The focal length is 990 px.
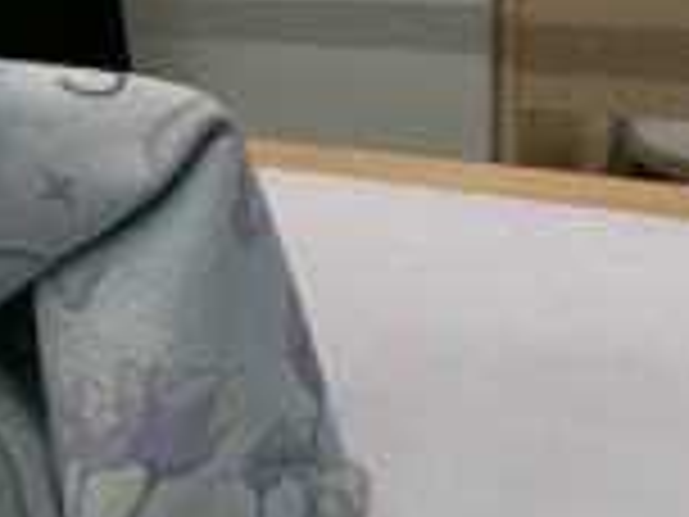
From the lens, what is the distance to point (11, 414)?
203mm

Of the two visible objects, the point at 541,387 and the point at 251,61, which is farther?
the point at 251,61

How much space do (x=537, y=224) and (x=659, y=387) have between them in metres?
0.14

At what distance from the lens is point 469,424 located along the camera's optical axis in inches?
12.52

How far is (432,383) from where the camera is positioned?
342 millimetres

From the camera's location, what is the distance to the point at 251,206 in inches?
8.23

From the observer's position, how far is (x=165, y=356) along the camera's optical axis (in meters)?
0.20

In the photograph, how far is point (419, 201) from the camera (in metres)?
0.49

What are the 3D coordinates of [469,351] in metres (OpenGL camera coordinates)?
(0.044, -0.034, -0.360)

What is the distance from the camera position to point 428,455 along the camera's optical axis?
30.4 cm

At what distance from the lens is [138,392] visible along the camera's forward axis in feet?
0.64

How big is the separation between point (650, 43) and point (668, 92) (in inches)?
3.23

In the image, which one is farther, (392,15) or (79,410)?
(392,15)

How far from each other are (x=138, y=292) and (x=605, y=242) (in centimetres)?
28.6

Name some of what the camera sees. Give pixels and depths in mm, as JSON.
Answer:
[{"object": "cloth", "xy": [138, 437], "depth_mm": 194}]

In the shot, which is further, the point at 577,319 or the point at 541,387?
the point at 577,319

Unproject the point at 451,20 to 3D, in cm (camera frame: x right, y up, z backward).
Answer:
(16.7, 38.0, -164.8)

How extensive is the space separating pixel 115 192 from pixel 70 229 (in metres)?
0.01
